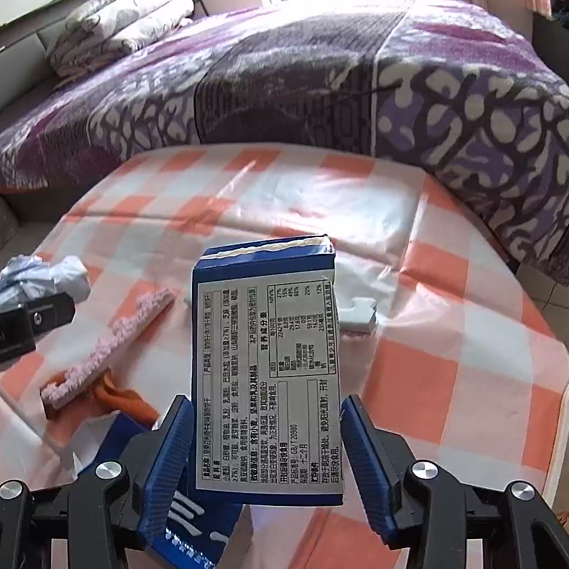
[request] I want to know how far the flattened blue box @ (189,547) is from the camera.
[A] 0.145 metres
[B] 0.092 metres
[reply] [A]
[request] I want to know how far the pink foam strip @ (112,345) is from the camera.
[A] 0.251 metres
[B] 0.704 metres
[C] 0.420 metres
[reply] [A]
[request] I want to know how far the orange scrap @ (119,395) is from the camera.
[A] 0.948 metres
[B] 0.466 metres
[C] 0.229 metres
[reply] [C]
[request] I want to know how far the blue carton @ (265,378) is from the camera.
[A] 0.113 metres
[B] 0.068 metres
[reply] [A]
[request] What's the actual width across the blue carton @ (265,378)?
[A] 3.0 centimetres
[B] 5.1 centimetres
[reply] [B]
